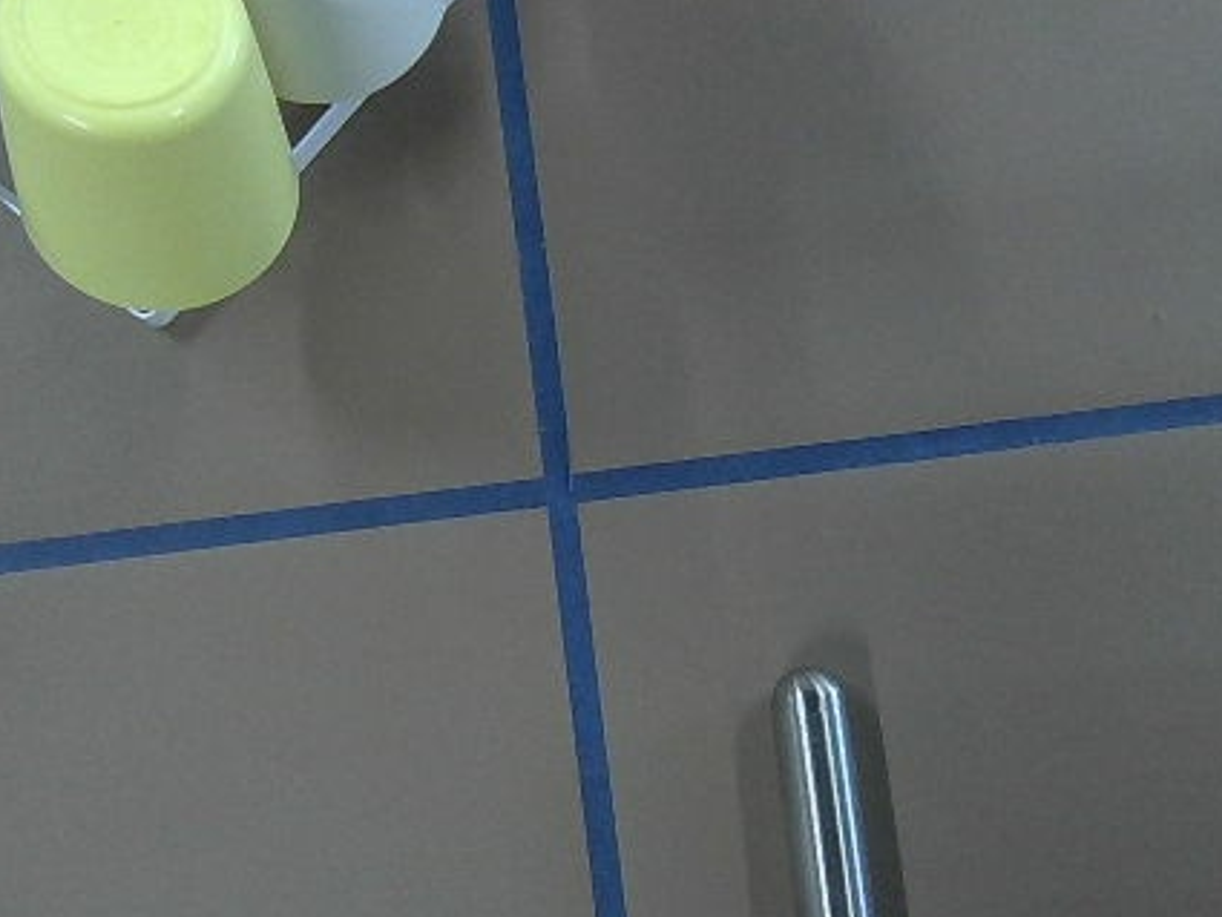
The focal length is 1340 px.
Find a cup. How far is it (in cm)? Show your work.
Position in the image: (148, 150)
Edges: (6, 149), (269, 84)
Apparent span = √((269 − 6)² + (149 − 84)²) = 271 px
Real span ≈ 6.4 cm
Depth = focal length × real span / apparent span = 1340 × 6.4 / 271 = 31.6 cm
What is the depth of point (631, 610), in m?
0.441
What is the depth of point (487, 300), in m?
0.452
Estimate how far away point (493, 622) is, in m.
0.442
